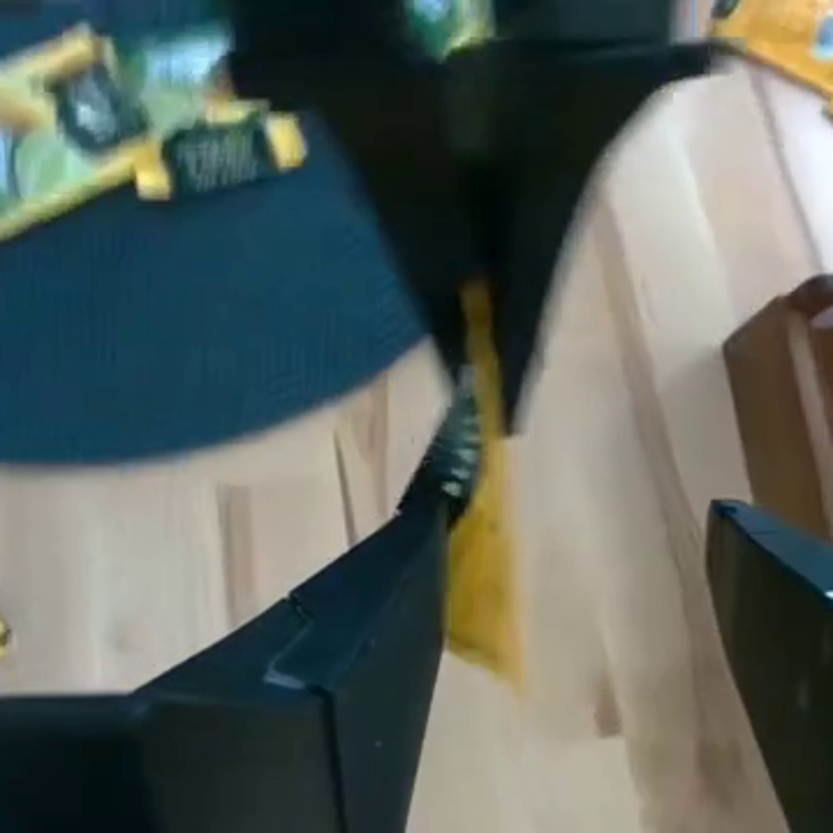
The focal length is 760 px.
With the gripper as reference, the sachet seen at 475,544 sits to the left.
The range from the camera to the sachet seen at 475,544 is 12 cm.
